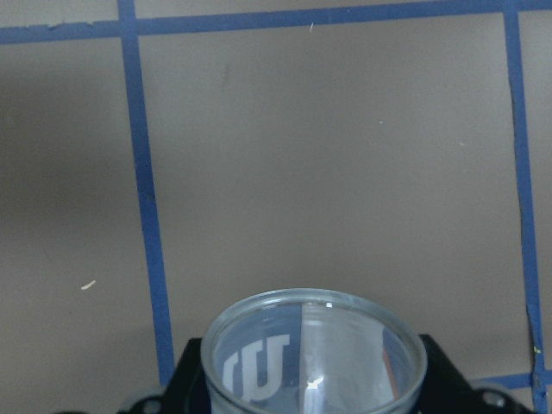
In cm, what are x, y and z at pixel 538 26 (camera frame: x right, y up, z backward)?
(16.9, 11.8, -25.7)

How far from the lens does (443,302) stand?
25.7 centimetres

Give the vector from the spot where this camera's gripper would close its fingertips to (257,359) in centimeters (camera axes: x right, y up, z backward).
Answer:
(-2.0, -0.6, -0.8)

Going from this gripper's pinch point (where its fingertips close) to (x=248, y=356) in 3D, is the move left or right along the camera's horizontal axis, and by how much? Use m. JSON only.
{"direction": "left", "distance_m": 0.024}

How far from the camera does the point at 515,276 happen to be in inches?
10.27

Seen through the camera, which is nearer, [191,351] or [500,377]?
[191,351]

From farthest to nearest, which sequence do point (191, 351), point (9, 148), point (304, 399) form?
point (9, 148) > point (304, 399) > point (191, 351)

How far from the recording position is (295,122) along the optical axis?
246mm

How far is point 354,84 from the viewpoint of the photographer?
0.248m

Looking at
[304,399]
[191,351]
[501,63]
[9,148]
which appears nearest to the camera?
[191,351]

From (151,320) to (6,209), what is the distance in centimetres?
10.7

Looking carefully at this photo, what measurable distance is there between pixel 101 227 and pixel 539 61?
295mm

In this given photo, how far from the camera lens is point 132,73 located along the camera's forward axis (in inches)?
9.33

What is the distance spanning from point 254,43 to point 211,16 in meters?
0.030

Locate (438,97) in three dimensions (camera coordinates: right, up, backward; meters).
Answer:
(0.102, 0.070, -0.253)

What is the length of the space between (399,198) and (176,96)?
15.1 cm

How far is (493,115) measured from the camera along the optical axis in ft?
0.840

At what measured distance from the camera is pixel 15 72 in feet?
0.760

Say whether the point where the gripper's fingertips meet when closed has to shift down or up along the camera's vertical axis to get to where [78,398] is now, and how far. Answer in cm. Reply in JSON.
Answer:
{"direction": "down", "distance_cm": 5.7}

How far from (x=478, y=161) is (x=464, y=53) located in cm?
6.9

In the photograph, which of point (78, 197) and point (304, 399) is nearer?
point (304, 399)

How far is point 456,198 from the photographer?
0.256 metres

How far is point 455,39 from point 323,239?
0.498ft

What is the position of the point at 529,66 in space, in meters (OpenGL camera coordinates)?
(0.163, 0.091, -0.257)

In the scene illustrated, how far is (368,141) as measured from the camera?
0.250 m

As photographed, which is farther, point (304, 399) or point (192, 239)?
point (192, 239)

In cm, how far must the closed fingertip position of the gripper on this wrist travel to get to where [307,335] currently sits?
0.7
